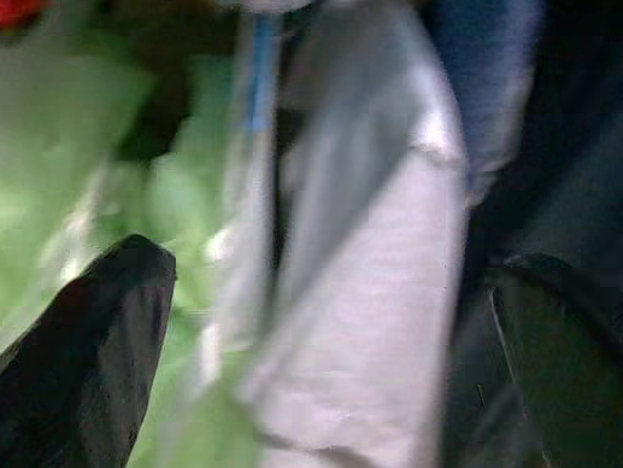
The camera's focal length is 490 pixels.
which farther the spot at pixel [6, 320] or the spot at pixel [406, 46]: spot at pixel [6, 320]
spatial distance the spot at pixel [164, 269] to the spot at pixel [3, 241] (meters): 0.239
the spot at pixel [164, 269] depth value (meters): 0.096
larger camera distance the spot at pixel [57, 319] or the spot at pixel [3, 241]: spot at pixel [3, 241]
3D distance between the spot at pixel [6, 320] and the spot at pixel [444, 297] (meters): 0.275
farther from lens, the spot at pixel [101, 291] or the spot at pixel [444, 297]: spot at pixel [444, 297]
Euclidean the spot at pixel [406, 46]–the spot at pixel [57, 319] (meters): 0.218
